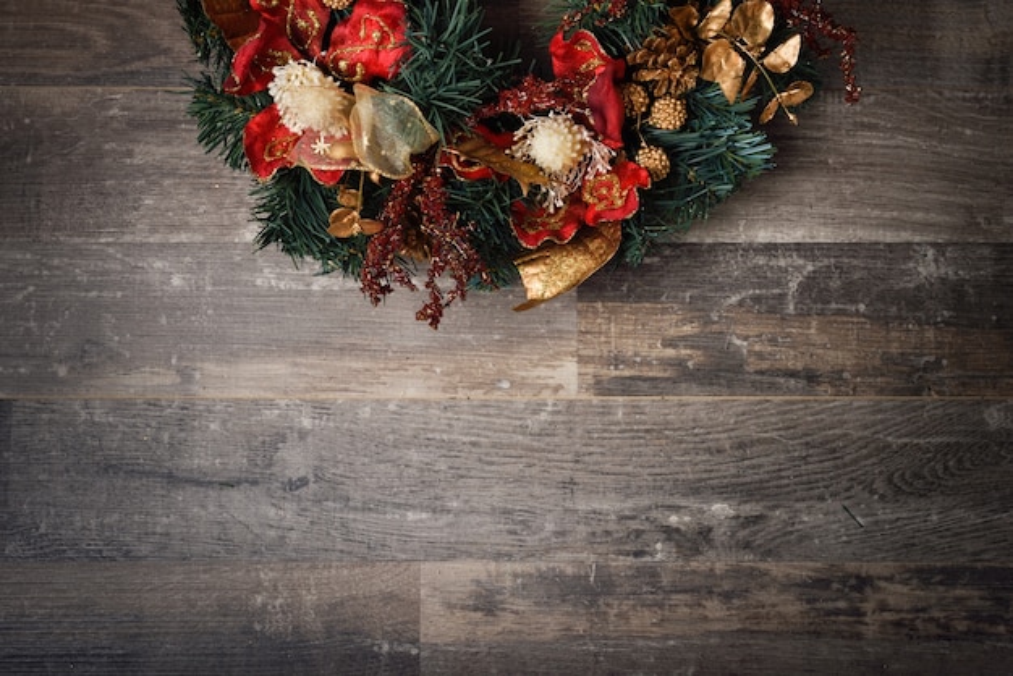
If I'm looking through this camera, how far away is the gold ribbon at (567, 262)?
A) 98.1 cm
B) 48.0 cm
A) 98.1 cm
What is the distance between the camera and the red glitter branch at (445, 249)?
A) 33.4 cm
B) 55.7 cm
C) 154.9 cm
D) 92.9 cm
D) 92.9 cm
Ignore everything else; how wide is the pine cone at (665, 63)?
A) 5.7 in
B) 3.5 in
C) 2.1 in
C) 2.1 in
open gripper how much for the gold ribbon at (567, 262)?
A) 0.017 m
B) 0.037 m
B) 0.037 m
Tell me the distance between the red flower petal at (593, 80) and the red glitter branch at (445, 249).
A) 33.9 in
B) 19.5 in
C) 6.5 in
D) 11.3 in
C) 6.5 in
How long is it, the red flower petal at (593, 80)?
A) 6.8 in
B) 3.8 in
B) 3.8 in
